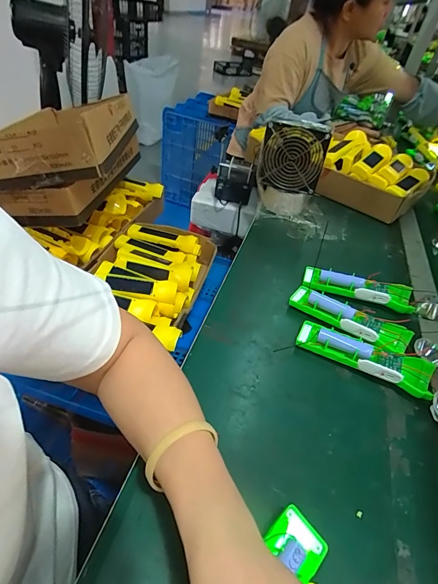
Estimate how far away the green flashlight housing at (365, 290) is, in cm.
53.1
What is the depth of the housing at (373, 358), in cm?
43.0
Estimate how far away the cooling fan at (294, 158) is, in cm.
66.1
